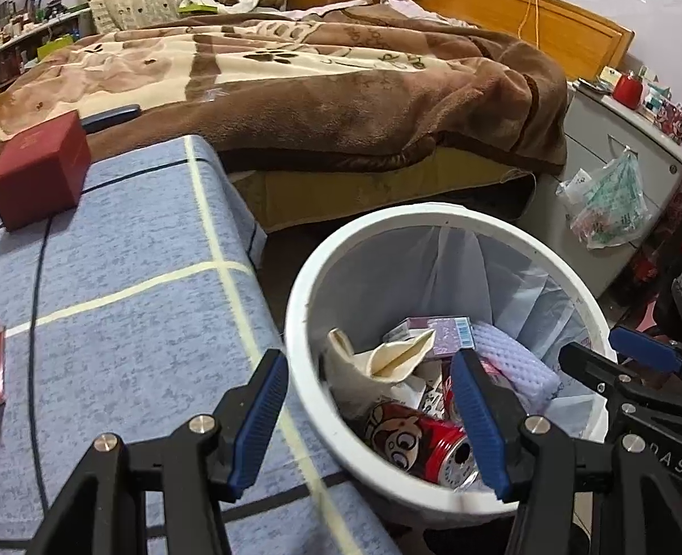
Input: What depth does the camera see the shiny red can at column 418, row 443 at? Reply in plain English.
Output: Its depth is about 209 millimeters.
Input: From the camera, how far is the limp cream paper bag at column 395, row 364? Reply in plain English.
Output: Its depth is about 206 millimeters.
Input: how far away is the spot at pixel column 240, row 243 from the camera in this shot
Reply in plain English.
Output: Looks like 269 millimeters.
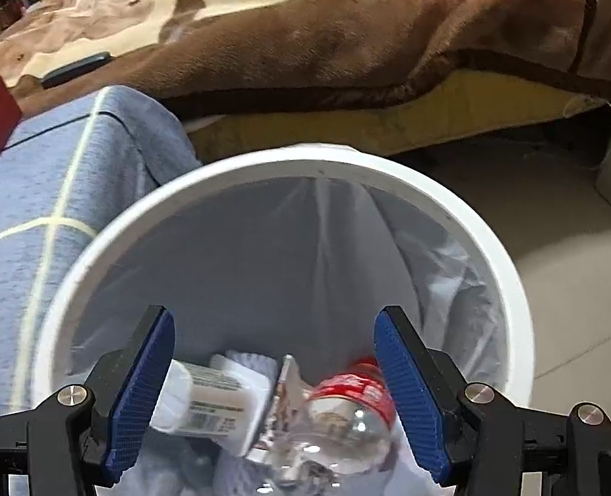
Input: What depth does the camera see the white yogurt cup at column 207, row 401 at? Reply in plain English.
Output: Its depth is about 228 millimeters.
Input: From the camera, how far is the white trash bin at column 491, row 253? Reply in plain English.
Output: Its depth is about 180 millimeters.
Input: how far away is the spot at pixel column 609, row 136 from the camera in this shot
Reply in plain English.
Output: Looks like 762 millimeters.
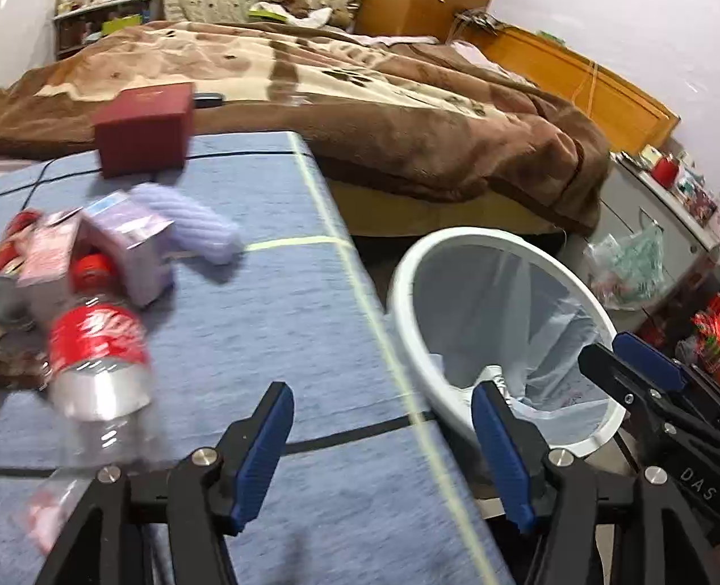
Input: What depth does the camera see the blue-clothed table at column 272, row 338 at? Reply in plain English.
Output: Its depth is about 215 millimeters.
Input: From the camera, how far is the lavender ribbed roll at column 193, row 228? Reply in plain English.
Output: Its depth is about 230 millimeters.
Input: how far away is the dark red box at column 145, row 131 from the camera in this shot
Reply in plain English.
Output: Looks like 267 millimeters.
